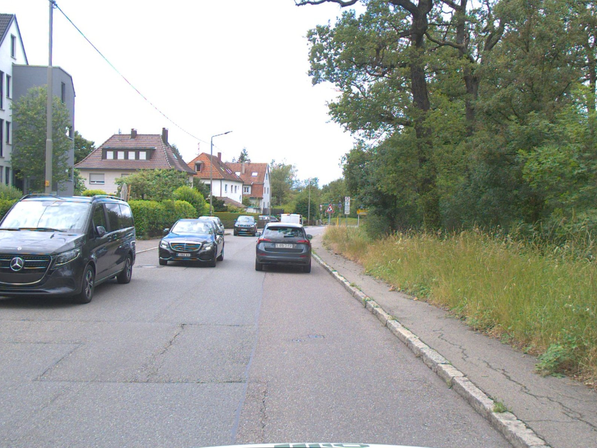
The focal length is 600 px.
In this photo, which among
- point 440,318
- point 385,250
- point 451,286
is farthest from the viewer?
point 385,250

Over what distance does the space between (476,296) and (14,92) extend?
127 ft

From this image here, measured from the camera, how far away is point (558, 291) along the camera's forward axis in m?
7.61

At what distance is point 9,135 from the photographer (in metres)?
40.0

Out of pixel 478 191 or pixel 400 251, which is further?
pixel 478 191

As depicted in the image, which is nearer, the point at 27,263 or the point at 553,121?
the point at 27,263

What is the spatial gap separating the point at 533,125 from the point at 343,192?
4419cm

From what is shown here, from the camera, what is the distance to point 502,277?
8.64m

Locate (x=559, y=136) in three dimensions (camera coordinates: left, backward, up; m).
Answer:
(-7.30, -16.92, 2.34)

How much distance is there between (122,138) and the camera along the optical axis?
7641 cm

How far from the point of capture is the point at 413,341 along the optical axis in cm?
779

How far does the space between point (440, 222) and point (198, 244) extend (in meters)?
13.5

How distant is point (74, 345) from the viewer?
722 cm

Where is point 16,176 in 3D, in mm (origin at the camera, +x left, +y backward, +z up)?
(17407, -36927, 2775)

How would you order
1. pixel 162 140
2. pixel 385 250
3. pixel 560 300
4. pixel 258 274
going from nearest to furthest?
1. pixel 560 300
2. pixel 385 250
3. pixel 258 274
4. pixel 162 140

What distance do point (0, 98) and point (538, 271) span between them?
123ft

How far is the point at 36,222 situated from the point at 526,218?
14.8 meters

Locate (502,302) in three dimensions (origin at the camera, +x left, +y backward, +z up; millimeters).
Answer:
(-2868, -8498, -1044)

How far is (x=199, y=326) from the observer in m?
8.76

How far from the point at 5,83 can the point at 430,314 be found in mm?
37096

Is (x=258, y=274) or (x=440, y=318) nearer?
(x=440, y=318)

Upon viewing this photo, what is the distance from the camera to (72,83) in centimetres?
4348

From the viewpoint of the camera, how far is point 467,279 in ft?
34.2
